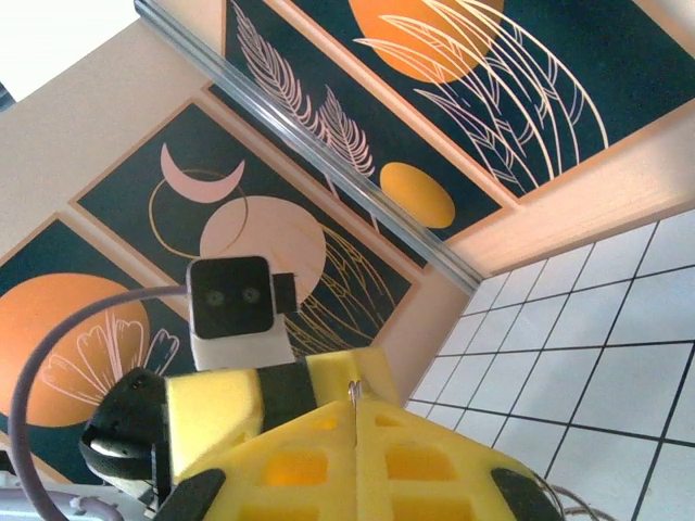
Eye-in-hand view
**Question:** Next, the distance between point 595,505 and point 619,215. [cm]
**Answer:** Looks like 41.0 cm.

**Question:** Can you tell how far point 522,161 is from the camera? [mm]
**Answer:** Its depth is about 640 mm.

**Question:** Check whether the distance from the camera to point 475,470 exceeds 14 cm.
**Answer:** No

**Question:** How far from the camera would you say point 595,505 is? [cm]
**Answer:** Roughly 35.6 cm from the viewpoint.

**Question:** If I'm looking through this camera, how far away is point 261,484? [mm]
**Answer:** About 63 mm.

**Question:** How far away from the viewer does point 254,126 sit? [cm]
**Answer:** Looks like 92.2 cm.

